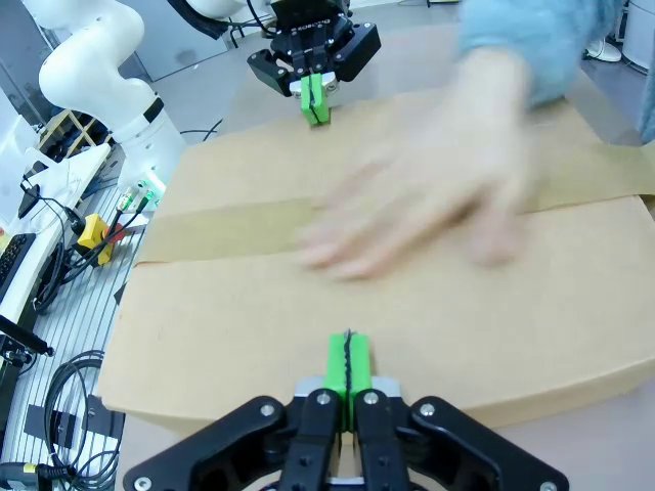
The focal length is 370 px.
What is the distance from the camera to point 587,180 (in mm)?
167

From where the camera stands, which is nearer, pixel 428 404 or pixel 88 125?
pixel 428 404

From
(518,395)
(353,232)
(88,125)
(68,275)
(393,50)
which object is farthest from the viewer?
(88,125)

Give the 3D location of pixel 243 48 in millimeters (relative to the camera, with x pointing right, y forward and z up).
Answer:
(-722, 3123, 1986)

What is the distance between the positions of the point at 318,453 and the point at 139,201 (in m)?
0.692

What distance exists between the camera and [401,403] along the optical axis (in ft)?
0.343

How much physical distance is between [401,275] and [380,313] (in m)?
0.022

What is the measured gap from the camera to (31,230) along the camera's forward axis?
0.738 meters

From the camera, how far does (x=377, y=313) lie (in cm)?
16.4

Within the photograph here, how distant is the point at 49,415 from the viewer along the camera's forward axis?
461mm

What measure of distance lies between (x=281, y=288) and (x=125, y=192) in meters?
0.616

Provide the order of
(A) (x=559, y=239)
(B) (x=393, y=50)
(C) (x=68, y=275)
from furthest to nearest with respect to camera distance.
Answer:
(C) (x=68, y=275)
(B) (x=393, y=50)
(A) (x=559, y=239)

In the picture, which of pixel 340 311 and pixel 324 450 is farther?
pixel 340 311

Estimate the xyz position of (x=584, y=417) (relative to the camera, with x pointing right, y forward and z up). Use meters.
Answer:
(0.179, 0.187, -0.109)

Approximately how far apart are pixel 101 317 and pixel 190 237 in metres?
0.476

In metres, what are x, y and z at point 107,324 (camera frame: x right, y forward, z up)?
(-0.368, 0.572, -0.119)

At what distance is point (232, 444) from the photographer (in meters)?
0.085

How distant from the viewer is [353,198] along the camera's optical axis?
0.216 meters

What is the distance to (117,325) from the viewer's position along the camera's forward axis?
8.25 inches

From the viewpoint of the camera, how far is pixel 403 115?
0.849 feet

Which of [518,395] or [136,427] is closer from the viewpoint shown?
[518,395]

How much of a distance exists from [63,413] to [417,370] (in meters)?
0.606

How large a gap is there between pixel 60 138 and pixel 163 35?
5.115 ft
